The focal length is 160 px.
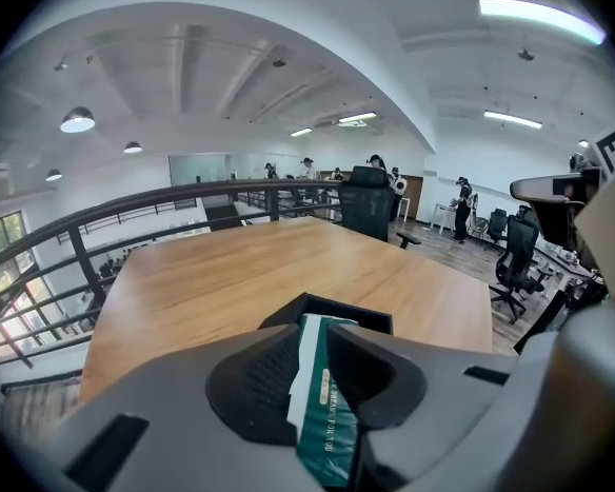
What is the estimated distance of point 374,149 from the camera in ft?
15.151

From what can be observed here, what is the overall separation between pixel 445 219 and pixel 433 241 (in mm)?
1334

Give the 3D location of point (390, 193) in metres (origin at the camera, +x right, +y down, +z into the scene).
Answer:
(0.703, -0.454, 1.230)

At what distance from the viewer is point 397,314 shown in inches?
11.69

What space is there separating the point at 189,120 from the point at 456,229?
8620 millimetres

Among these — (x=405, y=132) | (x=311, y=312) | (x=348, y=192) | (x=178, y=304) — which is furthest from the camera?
(x=405, y=132)

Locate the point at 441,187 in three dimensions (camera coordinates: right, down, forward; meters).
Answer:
(3.651, -1.634, 3.417)

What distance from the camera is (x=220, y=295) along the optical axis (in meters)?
0.330

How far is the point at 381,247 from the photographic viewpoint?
0.633m

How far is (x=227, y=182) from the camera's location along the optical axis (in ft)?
2.874

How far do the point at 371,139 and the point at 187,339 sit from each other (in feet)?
20.405

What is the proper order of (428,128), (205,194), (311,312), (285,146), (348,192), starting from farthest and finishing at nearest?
(285,146)
(428,128)
(348,192)
(205,194)
(311,312)

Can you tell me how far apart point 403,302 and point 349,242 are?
1.208ft

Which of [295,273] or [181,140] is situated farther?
[181,140]

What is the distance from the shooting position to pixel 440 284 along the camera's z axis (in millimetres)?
387

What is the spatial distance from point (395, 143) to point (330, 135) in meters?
2.489

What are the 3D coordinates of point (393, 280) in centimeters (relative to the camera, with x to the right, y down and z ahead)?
(24.3, 9.8, 41.1)

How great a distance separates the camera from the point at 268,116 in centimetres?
472.1

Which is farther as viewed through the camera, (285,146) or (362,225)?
(285,146)

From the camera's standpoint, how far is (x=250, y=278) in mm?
397

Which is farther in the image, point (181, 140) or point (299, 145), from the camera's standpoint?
point (299, 145)

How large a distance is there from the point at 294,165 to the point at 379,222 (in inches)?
222.47

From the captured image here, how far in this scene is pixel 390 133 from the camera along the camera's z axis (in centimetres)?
411.4
